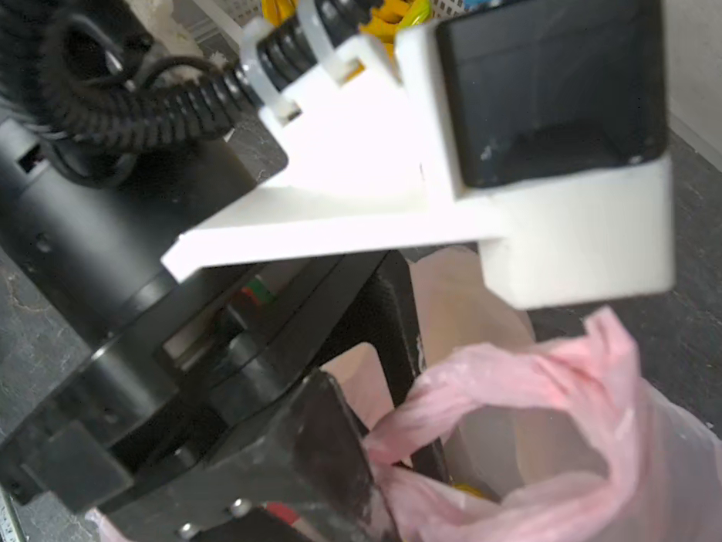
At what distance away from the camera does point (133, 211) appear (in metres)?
0.110

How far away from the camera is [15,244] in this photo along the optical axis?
4.47 inches

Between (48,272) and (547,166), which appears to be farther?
(48,272)

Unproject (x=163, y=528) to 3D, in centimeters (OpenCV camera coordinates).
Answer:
(-4.4, 5.4, 11.8)

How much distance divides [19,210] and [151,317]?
4.0 cm

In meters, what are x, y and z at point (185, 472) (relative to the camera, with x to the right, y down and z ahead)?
(-0.034, 0.037, 0.103)

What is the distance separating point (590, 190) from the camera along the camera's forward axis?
0.072 m

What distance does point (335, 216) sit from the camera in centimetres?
8.6

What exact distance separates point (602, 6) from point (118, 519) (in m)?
0.126

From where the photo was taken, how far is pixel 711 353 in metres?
0.445

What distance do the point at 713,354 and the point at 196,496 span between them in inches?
19.04

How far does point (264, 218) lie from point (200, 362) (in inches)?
1.24

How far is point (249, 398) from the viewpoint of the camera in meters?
0.106

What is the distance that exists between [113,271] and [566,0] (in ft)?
0.310

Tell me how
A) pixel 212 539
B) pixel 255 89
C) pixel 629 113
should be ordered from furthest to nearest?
1. pixel 212 539
2. pixel 255 89
3. pixel 629 113

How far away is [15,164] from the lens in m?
0.108

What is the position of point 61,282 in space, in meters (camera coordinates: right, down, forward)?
(-0.063, 0.002, 0.112)

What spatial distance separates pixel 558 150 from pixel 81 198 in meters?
0.093

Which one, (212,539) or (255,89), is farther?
(212,539)

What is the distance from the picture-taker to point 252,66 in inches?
3.41

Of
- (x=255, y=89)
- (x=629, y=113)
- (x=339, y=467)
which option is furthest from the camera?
(x=339, y=467)

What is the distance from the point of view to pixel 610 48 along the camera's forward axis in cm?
6.5

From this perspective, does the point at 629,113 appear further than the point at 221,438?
No
